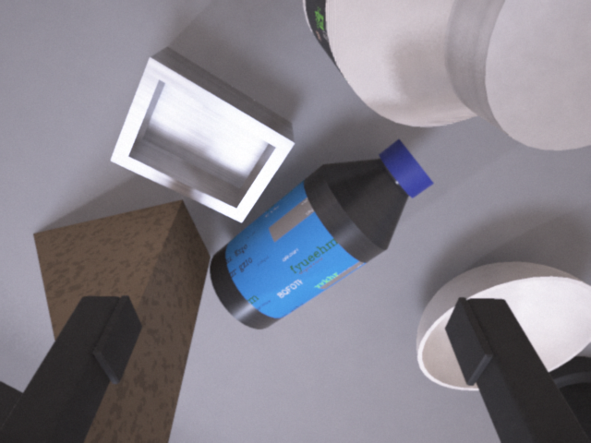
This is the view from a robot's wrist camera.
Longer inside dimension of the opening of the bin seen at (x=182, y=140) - 0.061 m
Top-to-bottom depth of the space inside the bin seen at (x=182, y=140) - 0.023 m
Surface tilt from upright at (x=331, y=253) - 81°
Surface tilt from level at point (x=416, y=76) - 64°
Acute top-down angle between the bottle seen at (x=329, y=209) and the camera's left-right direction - 42°
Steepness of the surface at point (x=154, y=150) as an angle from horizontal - 89°
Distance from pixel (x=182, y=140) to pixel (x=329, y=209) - 0.092 m
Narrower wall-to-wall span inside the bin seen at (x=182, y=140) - 0.043 m
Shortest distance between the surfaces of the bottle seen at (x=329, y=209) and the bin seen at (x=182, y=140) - 0.007 m
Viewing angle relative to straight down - 35°
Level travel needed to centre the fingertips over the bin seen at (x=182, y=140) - 0.048 m
